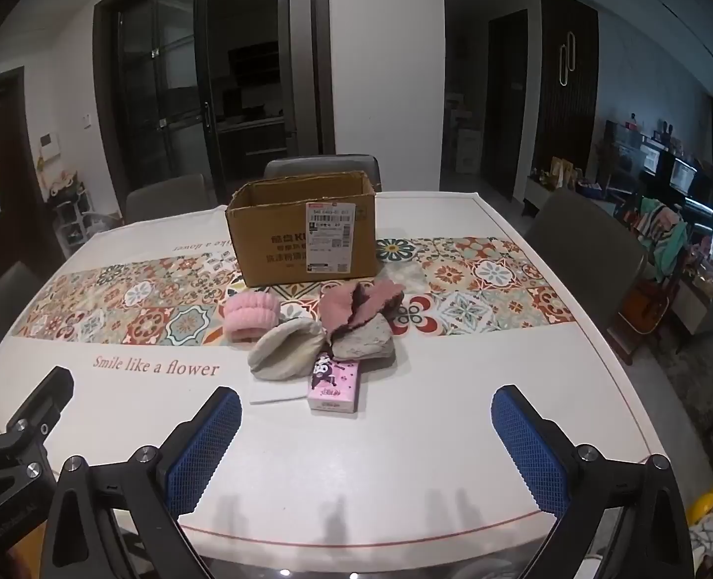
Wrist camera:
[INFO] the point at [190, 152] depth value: 1.6 meters
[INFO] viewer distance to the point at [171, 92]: 1.3 meters
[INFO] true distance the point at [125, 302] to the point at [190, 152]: 1.5 meters
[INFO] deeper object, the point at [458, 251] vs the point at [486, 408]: The point at [458, 251]
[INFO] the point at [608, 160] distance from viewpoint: 1.9 meters
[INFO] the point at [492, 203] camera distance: 2.7 meters
